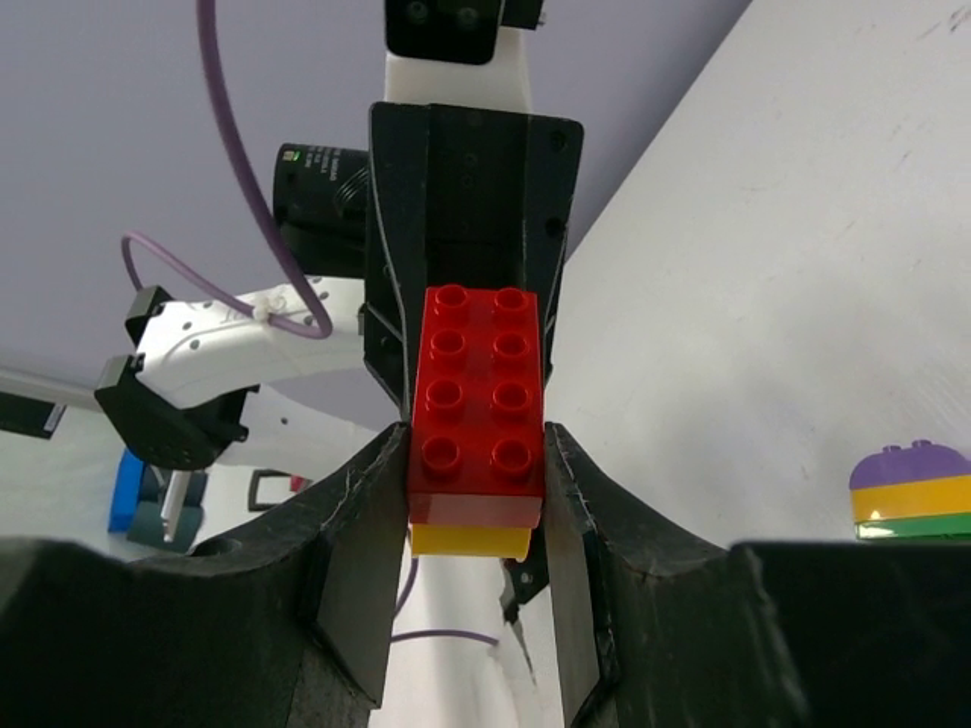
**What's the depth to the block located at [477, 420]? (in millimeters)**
140

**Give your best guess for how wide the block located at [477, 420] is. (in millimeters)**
30

